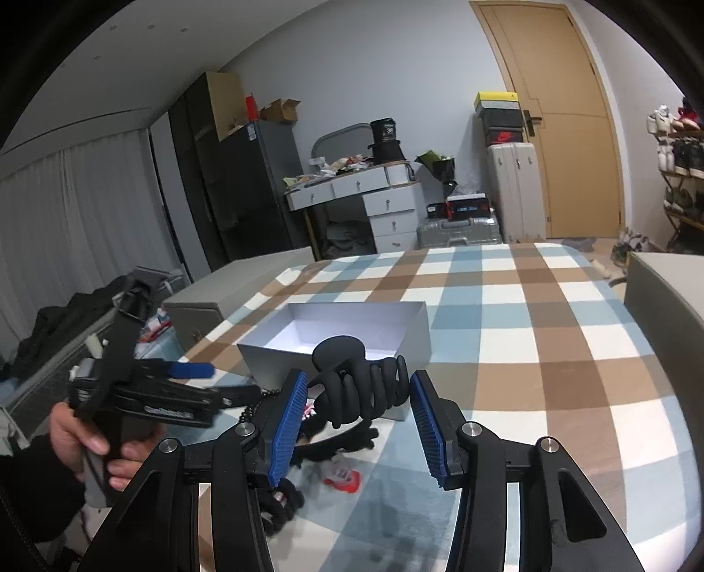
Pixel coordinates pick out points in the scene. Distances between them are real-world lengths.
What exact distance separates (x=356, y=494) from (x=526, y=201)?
5.479 ft

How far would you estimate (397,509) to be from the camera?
0.140 metres

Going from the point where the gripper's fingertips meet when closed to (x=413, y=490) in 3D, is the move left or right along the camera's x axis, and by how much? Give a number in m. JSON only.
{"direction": "right", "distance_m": 0.035}

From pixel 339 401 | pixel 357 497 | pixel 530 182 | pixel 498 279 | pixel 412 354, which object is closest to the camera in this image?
pixel 339 401

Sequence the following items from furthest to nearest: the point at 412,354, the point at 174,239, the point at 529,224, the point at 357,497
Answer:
1. the point at 174,239
2. the point at 529,224
3. the point at 412,354
4. the point at 357,497

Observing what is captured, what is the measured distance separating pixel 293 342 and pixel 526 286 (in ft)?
1.151

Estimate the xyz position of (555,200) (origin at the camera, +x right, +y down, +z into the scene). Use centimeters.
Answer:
(150.2, -81.3, 157.6)

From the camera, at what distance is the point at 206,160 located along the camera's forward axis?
2049 millimetres

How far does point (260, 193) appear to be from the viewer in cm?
195.6

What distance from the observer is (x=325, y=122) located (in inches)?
76.27

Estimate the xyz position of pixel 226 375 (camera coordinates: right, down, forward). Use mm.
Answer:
(-186, 97, 338)

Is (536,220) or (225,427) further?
(536,220)

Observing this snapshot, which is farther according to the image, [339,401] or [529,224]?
[529,224]

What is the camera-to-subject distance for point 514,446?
6.5 centimetres

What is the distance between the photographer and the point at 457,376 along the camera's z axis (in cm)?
24.2

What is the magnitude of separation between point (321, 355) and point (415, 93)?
223.9cm

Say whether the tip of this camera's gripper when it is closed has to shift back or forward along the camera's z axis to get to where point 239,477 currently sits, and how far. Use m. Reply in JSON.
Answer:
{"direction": "back", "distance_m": 0.079}

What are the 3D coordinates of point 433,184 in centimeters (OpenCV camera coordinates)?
(55.2, -91.6, 185.3)

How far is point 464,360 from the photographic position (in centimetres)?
25.9

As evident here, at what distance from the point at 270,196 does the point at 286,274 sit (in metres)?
1.557

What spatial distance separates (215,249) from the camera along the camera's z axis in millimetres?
2553

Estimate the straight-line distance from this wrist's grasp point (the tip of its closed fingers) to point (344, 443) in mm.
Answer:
97

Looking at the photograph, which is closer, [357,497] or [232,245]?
[357,497]

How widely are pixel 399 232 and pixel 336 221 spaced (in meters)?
0.765

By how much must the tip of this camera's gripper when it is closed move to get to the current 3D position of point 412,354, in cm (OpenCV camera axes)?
(4.3, 0.5, 9.5)

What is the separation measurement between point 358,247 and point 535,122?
174.7 cm

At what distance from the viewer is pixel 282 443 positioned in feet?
0.235
